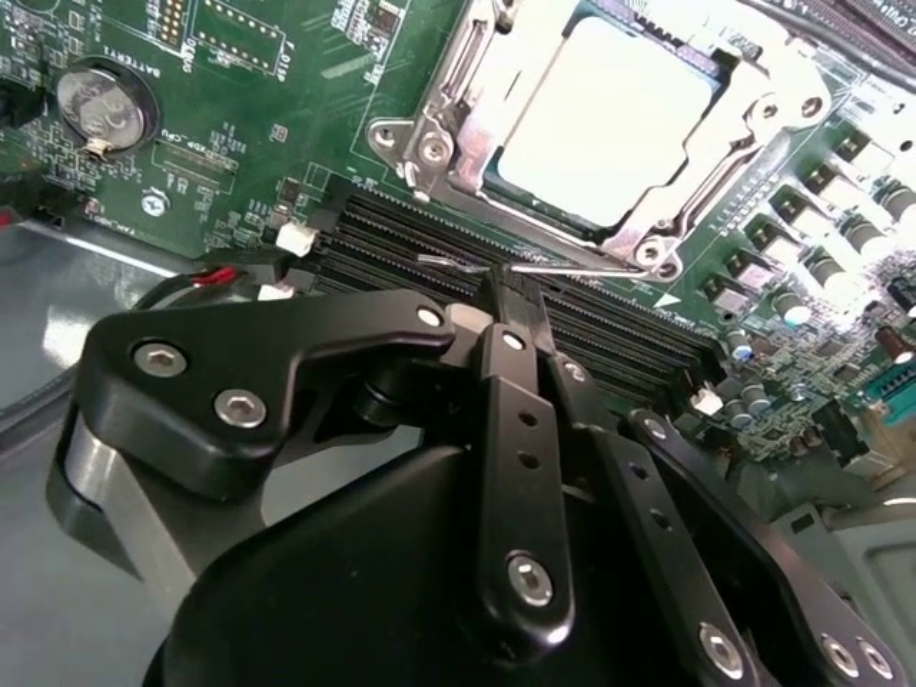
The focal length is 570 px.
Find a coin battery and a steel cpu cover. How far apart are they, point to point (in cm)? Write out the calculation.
Coin battery: pixel (105, 105), depth ≈ 13.8 cm
Steel cpu cover: pixel (461, 89), depth ≈ 13.4 cm
Offset in the image plane ≈ 8.8 cm
Depth offset = 13.8 − 13.4 = 0.4 cm
Straight-line distance = √(offset in the image plane² + depth offset²) = √(8.8² + 0.4²) = 8.8 cm
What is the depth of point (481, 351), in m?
0.113
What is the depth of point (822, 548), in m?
0.192
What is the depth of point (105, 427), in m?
0.071
